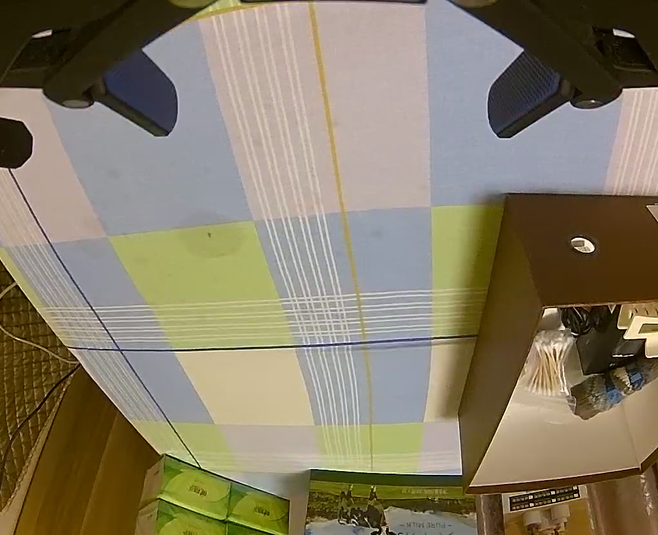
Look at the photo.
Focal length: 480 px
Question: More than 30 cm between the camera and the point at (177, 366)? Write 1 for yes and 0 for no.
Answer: 1

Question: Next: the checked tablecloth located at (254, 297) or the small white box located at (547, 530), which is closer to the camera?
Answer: the checked tablecloth

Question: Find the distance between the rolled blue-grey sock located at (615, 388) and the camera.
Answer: 42.4 cm

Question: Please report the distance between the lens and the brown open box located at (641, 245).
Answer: 30.3 cm

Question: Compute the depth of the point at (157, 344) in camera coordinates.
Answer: 53.4 cm

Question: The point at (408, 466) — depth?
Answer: 71.3 cm

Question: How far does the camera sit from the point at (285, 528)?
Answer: 80.8 cm

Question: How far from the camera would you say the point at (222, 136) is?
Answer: 34.2 cm

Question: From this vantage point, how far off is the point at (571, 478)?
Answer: 49.8 cm

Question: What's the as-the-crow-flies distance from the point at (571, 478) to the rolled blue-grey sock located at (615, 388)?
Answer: 15.4 cm

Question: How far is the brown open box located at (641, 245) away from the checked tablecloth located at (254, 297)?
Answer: 34.9 cm

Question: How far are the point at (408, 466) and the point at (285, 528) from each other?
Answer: 28.6 cm

